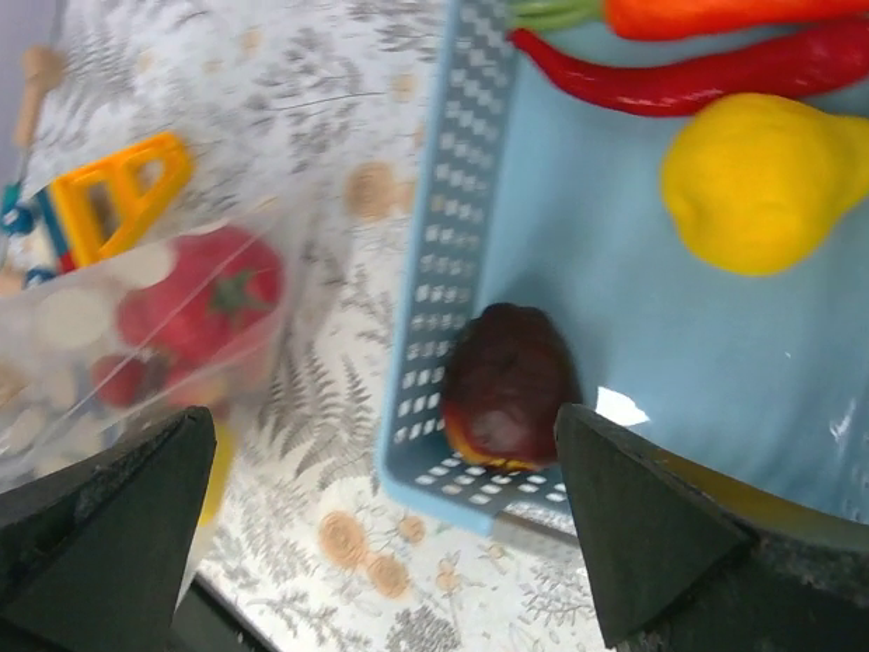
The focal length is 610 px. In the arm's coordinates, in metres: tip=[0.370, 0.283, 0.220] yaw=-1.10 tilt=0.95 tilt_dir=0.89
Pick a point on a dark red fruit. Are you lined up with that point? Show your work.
Dark red fruit: at (506, 386)
Going straight down, the gripper lands at: (554, 371)
Gap right in the picture ≈ -0.019 m
Gap up in the picture ≈ -0.007 m
Picture right, in the arm's axes = (cos(yaw), sin(yaw)) = (cos(-1.10), sin(-1.10)) = (0.454, -0.891)
Picture up, in the arm's axes = (-sin(yaw), cos(yaw)) = (0.891, 0.454)
Move = gap right × picture right + gap up × picture up = -0.019 × (0.454, -0.891) + (-0.007) × (0.891, 0.454) = (-0.015, 0.014) m
Goal = tip + move = (0.370, 0.283) + (-0.015, 0.014) = (0.355, 0.297) m
Distance to move = √((-0.015)² + 0.014²) = 0.021 m
Lined up (within 0.02 m)? 0.021 ≥ 0.02, so no
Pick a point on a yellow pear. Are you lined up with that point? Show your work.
Yellow pear: at (768, 175)
Going straight down, the gripper lands at: (554, 371)
Gap right in the picture ≈ 0.085 m
Gap up in the picture ≈ 0.080 m
Picture right, in the arm's axes = (cos(yaw), sin(yaw)) = (cos(-1.10), sin(-1.10)) = (0.454, -0.891)
Picture up, in the arm's axes = (-sin(yaw), cos(yaw)) = (0.891, 0.454)
Move = gap right × picture right + gap up × picture up = 0.085 × (0.454, -0.891) + 0.080 × (0.891, 0.454) = (0.110, -0.039) m
Goal = tip + move = (0.370, 0.283) + (0.110, -0.039) = (0.480, 0.244) m
Distance to move = √(0.110² + (-0.039)²) = 0.117 m
Lined up (within 0.02 m)? 0.117 ≥ 0.02, so no
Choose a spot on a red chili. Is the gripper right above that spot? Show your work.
Red chili: at (712, 77)
Going straight down, the gripper lands at: (554, 371)
Gap right in the picture ≈ 0.064 m
Gap up in the picture ≈ 0.135 m
Picture right, in the arm's axes = (cos(yaw), sin(yaw)) = (cos(-1.10), sin(-1.10)) = (0.454, -0.891)
Picture up, in the arm's axes = (-sin(yaw), cos(yaw)) = (0.891, 0.454)
Move = gap right × picture right + gap up × picture up = 0.064 × (0.454, -0.891) + 0.135 × (0.891, 0.454) = (0.149, 0.004) m
Goal = tip + move = (0.370, 0.283) + (0.149, 0.004) = (0.519, 0.287) m
Distance to move = √(0.149² + 0.004²) = 0.149 m
Lined up (within 0.02 m)? 0.149 ≥ 0.02, so no
